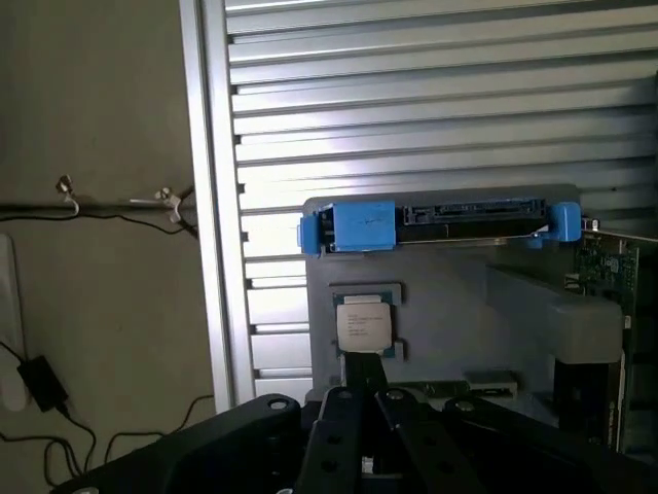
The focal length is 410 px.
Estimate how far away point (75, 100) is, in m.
1.179
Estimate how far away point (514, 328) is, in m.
0.322
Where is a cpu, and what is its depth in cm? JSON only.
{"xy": [363, 324], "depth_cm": 31.6}
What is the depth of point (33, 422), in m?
1.297
